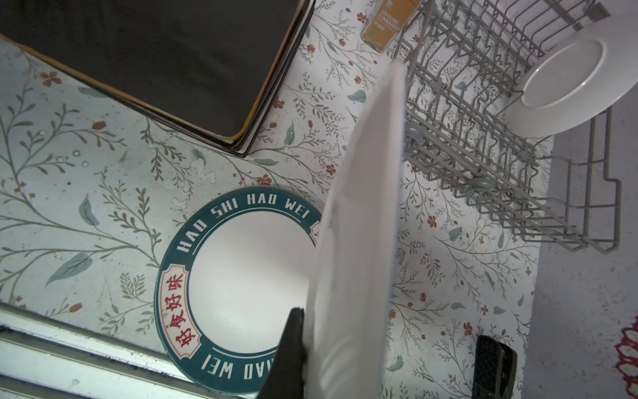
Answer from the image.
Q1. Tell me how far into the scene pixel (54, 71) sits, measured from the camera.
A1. about 212 mm

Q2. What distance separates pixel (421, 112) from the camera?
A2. about 363 mm

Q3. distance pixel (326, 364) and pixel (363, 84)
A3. about 344 mm

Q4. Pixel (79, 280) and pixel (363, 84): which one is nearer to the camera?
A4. pixel (79, 280)

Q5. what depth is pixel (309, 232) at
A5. about 254 mm

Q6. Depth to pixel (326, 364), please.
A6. about 57 mm

